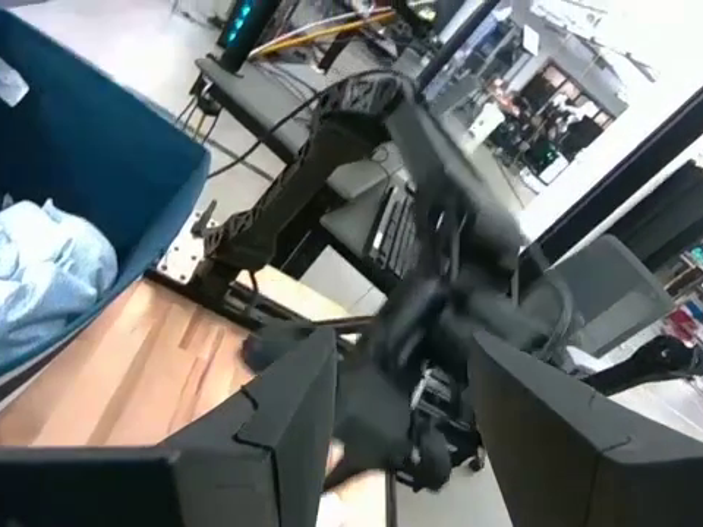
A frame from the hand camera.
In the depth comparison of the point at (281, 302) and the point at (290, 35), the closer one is the point at (281, 302).
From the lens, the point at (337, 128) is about 20.9 in away.
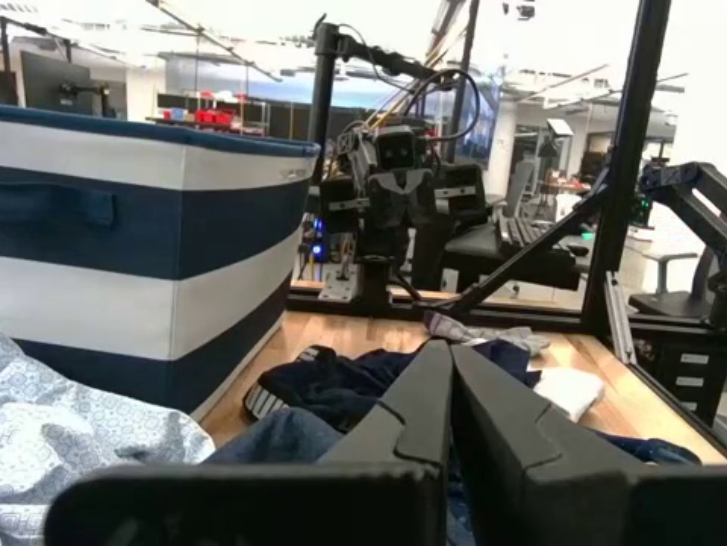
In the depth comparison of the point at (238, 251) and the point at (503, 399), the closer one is the point at (503, 399).
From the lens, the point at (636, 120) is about 25.8 in away.
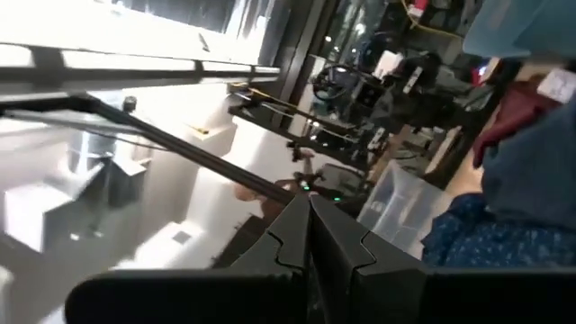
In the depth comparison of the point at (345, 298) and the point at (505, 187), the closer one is the point at (345, 298).
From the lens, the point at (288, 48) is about 173.4 in away.
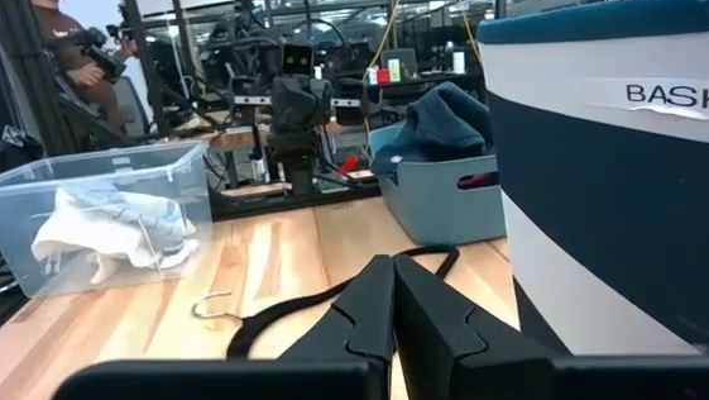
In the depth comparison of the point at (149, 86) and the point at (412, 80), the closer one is the point at (149, 86).
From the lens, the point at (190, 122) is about 76.8 in away.
